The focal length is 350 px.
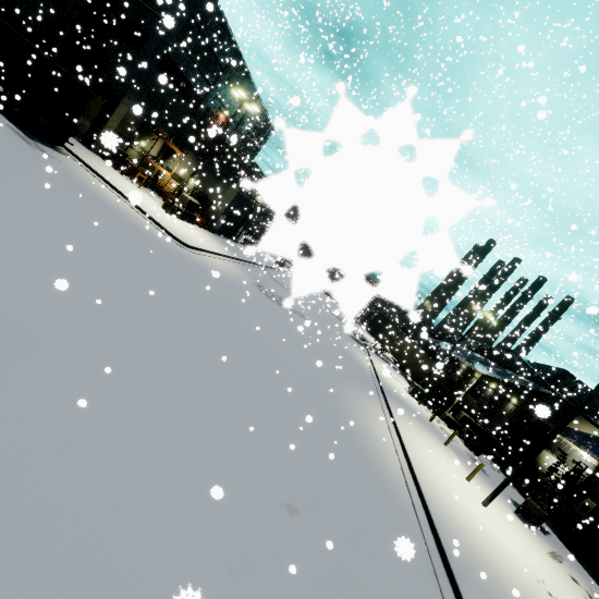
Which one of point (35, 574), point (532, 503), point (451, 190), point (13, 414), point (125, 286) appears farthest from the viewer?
point (532, 503)

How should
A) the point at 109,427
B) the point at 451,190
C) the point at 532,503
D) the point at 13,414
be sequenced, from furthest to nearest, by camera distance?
the point at 532,503 > the point at 109,427 > the point at 13,414 > the point at 451,190

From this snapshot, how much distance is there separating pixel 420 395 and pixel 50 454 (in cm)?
3069

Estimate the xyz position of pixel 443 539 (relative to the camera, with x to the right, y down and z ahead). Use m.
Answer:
(4.04, 6.76, 10.03)

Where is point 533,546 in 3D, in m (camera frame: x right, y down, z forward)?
(10.91, 11.55, 16.85)

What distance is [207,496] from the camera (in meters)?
5.73

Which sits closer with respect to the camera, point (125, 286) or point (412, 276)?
point (412, 276)

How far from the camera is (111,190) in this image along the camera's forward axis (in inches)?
797

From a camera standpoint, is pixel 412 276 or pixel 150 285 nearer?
pixel 412 276

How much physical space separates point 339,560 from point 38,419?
5819mm

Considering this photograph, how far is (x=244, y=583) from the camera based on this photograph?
487cm

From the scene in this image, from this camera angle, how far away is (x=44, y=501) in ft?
12.9

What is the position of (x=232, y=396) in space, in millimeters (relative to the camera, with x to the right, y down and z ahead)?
(-1794, 2584, 9200)

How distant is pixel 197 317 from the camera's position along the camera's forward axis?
12397 mm

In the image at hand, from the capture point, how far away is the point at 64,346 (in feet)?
20.8

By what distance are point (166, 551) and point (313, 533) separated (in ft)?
11.0

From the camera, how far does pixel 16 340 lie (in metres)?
5.67

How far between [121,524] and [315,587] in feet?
11.1

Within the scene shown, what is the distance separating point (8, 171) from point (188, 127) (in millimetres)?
24678

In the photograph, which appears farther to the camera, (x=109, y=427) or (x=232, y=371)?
(x=232, y=371)

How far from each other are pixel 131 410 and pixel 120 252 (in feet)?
27.2

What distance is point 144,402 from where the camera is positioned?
658cm

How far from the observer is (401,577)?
25.0 feet
